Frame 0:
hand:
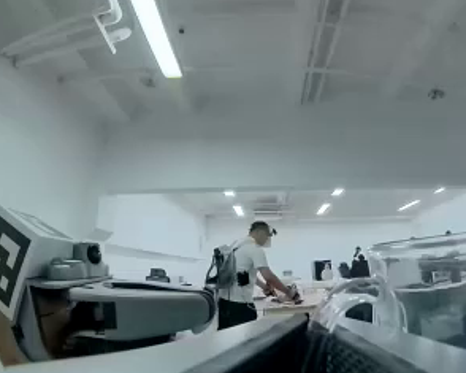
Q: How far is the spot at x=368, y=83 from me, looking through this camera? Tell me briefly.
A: Close to 2.91 metres.
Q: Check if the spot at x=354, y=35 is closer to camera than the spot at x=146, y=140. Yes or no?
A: Yes
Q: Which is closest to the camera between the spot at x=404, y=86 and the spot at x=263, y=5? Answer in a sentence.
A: That's the spot at x=263, y=5.
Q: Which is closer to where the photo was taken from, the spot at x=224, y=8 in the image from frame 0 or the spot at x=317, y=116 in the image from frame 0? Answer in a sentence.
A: The closer one is the spot at x=224, y=8 in the image from frame 0.
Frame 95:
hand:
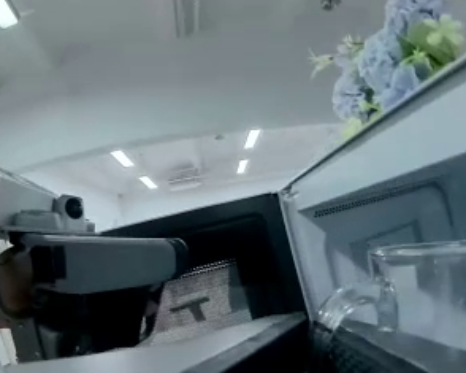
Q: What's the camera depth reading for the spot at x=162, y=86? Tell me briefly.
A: Depth: 2.80 metres.
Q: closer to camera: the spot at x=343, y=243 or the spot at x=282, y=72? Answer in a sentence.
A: The nearer one is the spot at x=343, y=243.
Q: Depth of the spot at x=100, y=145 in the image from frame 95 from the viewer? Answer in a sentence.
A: It's 2.68 metres away.
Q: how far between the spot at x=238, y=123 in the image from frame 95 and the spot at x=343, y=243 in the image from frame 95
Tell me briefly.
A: roughly 2.71 metres
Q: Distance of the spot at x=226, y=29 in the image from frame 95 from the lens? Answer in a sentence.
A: The depth is 2.87 metres.
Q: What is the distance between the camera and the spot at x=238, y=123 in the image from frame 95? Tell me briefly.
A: Estimated at 2.84 metres.
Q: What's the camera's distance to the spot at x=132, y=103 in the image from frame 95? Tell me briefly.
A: Maybe 2.75 metres.
